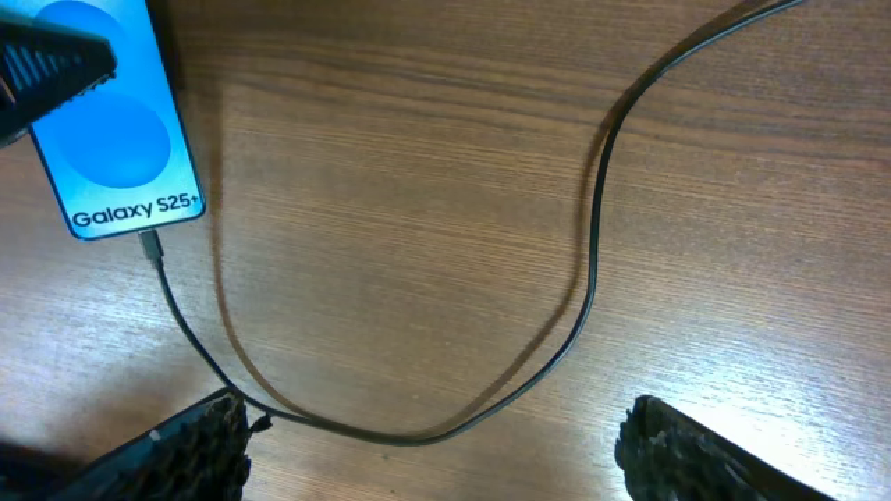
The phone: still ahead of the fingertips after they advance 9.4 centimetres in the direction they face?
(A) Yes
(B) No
A
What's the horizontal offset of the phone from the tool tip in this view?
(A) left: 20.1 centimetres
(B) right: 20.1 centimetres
A
